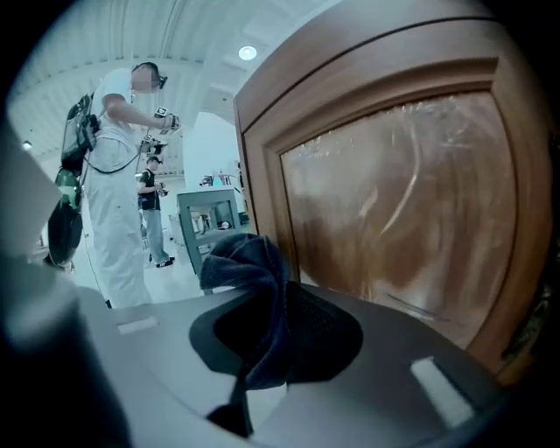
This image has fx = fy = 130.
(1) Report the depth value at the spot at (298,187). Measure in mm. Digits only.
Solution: 133
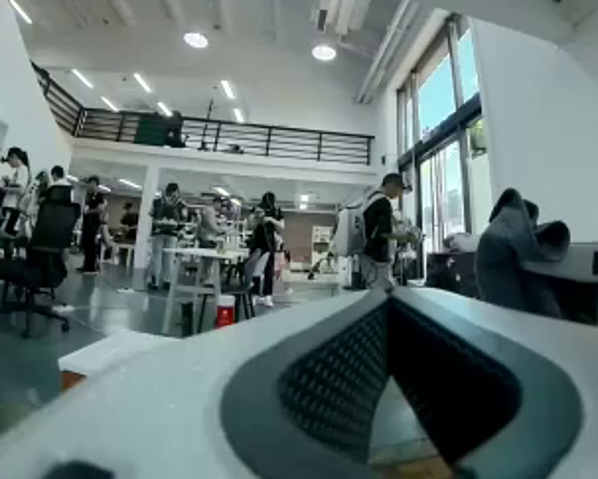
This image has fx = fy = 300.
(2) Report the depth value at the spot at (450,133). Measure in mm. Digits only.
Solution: 3789
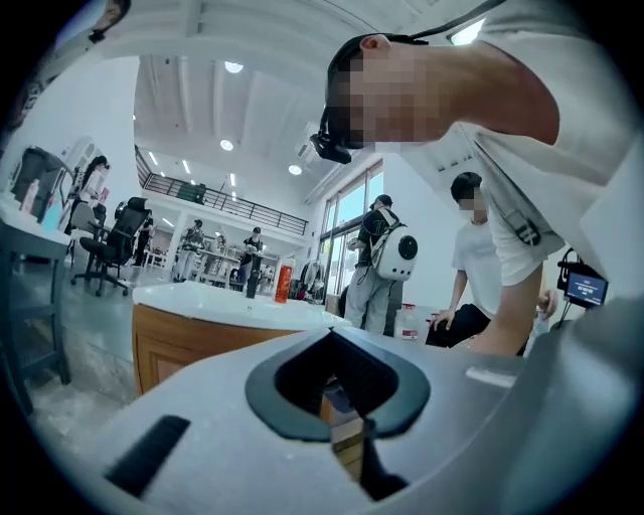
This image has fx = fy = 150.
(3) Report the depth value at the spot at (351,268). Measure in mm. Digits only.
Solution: 4341
